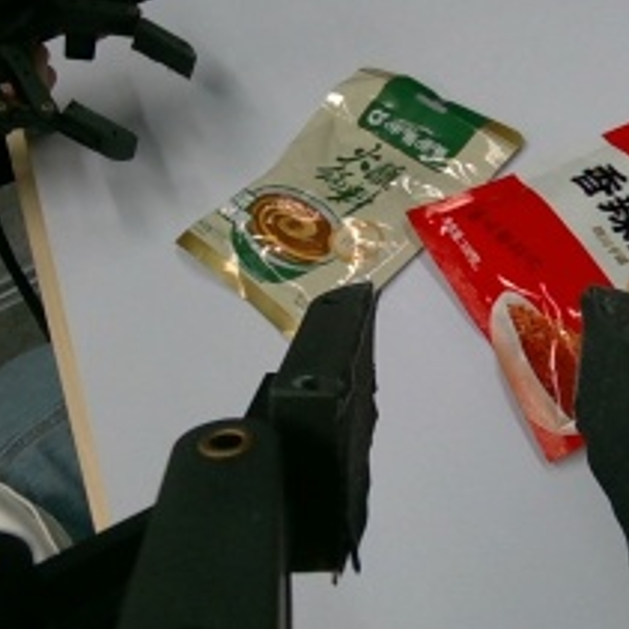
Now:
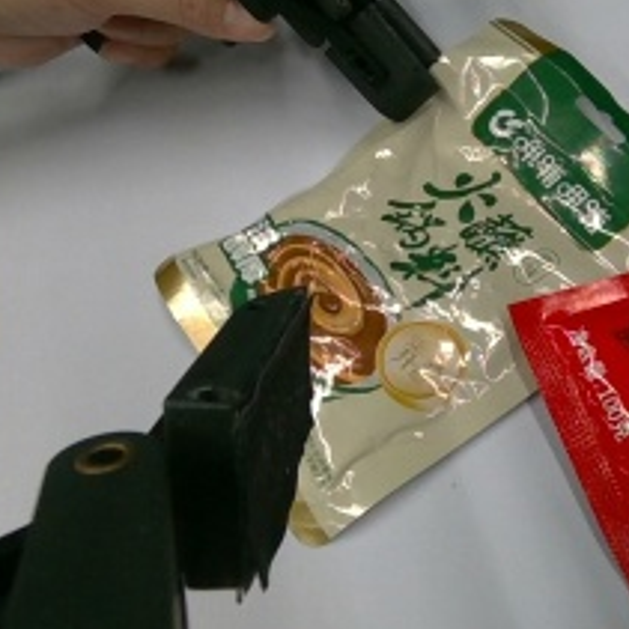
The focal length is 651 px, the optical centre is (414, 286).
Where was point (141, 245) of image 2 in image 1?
[165, 227]
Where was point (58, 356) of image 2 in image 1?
[117, 295]
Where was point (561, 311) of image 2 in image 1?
[437, 211]
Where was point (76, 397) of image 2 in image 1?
[134, 315]
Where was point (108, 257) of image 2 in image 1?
[142, 235]
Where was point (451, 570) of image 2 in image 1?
[387, 356]
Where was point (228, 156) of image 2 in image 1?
[215, 165]
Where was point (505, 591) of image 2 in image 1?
[419, 359]
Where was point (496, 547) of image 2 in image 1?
[411, 339]
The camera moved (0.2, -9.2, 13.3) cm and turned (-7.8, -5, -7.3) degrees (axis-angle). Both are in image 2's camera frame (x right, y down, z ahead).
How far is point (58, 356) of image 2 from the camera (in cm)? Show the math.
In image 1: (117, 295)
Lens distortion: small
Corrected for the turn = (117, 295) rotated by (7.8, 5, 7.3) degrees = (187, 174)
Parallax in y = 174 − 356 = -182 px
Pixels from centre = 174 − 286 = -112 px
Depth = (focal length × move down − pixels from centre × move ahead) / parallax = (651 × (-9.2) − (-112) × 13.3) / (-182) = (-5989.2 − (-1489.6)) / (-182) = -4499.6 / (-182) = 24.7 cm
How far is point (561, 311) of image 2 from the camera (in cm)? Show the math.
In image 1: (437, 211)
Lens distortion: small
Corrected for the turn = (437, 211) rotated by (7.8, 5, 7.3) degrees = (511, 126)
Parallax in y = 126 − 311 = -185 px
Pixels from centre = 126 − 286 = -160 px
Depth = (focal length × move down − pixels from centre × move ahead) / parallax = (651 × (-9.2) − (-160) × 13.3) / (-185) = (-5989.2 − (-2128)) / (-185) = -3861.2 / (-185) = 20.9 cm
